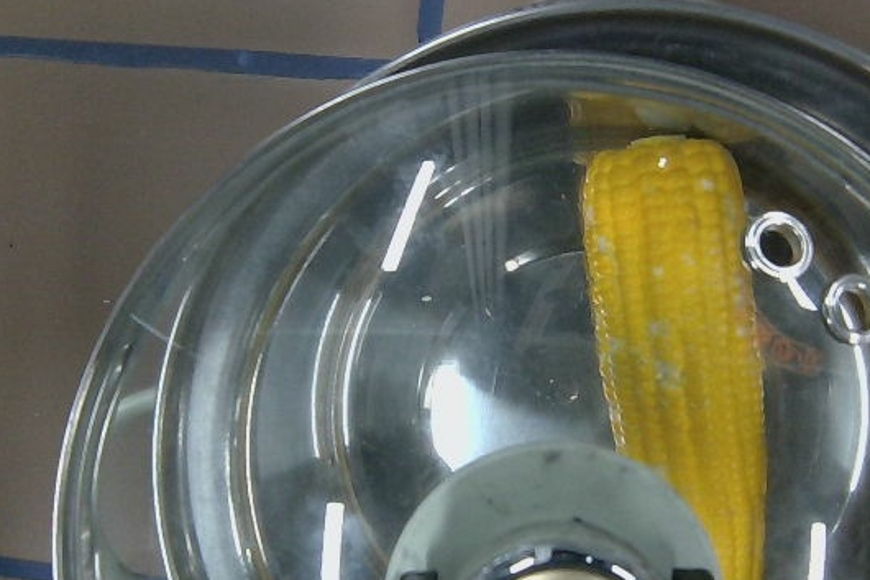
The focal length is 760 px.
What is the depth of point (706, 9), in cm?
18.0
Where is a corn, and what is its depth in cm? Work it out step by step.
Location: (670, 291)
Opposite edges: (605, 391), (760, 375)
Span in the image = √((760 − 605)² + (391 − 375)²) = 156 px
Physical span ≈ 4.7 cm
Distance = focal length × physical span / span in the image = 760 × 4.7 / 156 = 22.9 cm
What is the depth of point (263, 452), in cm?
23.3
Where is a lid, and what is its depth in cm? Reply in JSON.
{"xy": [368, 316], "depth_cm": 25.3}
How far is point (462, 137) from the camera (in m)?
0.20
